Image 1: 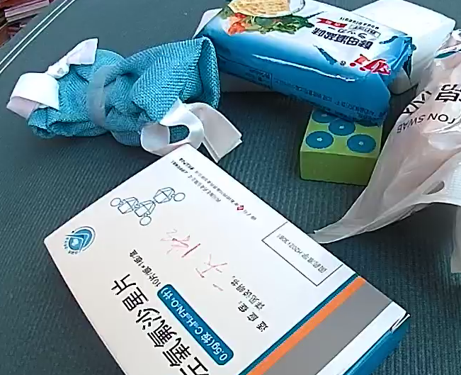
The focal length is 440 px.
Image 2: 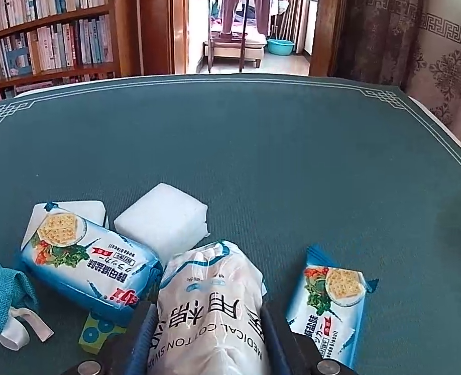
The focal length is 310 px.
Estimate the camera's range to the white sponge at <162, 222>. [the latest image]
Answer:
20.1 cm
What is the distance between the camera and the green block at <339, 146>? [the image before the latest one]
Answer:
15.4 cm
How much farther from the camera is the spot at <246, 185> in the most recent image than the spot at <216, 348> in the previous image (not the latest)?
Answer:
17.8 cm
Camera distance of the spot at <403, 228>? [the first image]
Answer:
13.9 cm
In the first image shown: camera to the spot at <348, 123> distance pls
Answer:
16.2 cm
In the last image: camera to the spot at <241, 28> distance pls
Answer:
276.5 cm
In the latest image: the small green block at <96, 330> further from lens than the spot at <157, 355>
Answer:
Yes
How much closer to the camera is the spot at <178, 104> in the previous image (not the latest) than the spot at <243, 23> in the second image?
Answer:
249.9 cm
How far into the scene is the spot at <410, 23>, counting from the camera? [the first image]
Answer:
19.3 cm
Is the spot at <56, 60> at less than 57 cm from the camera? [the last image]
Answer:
No
